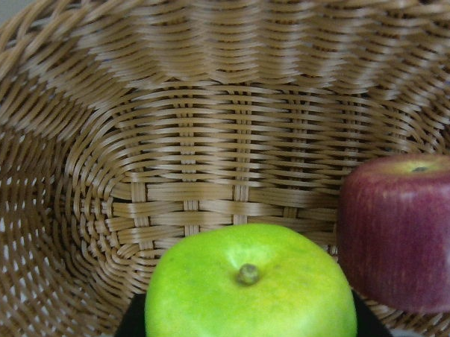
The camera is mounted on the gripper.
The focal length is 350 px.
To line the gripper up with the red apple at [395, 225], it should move 3.0 inches to the right and 1.3 inches up.
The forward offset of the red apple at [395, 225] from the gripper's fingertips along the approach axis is 0.5 inches.
